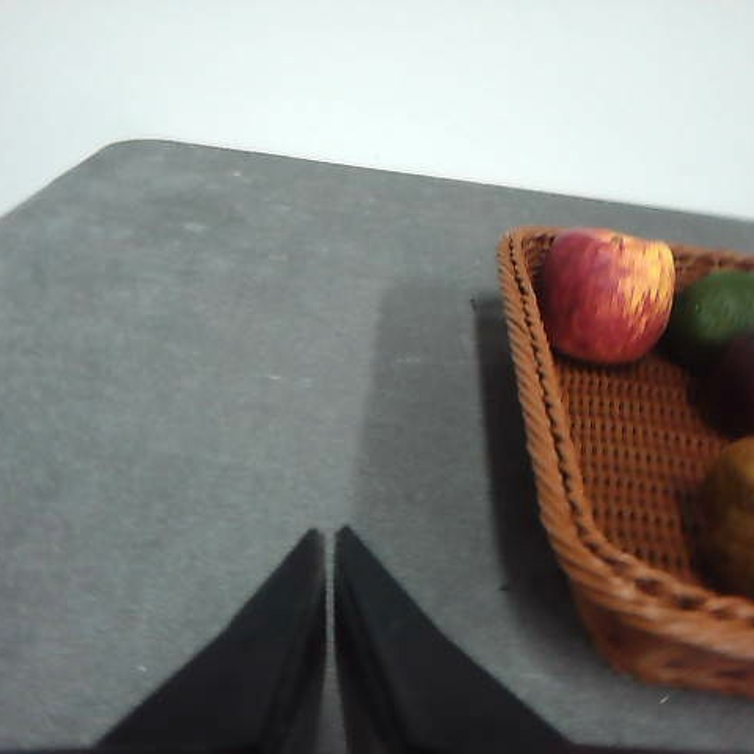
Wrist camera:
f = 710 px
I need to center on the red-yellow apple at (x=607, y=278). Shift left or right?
right
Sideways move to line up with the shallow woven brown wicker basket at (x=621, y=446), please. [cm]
right by 14
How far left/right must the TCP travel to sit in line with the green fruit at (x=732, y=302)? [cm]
right by 21
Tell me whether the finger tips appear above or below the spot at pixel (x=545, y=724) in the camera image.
above
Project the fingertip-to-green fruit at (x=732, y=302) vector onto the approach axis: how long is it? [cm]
26
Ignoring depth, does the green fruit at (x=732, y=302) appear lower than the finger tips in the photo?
no
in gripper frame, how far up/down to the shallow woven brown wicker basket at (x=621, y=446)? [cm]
down by 8
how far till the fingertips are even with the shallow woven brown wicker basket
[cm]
20
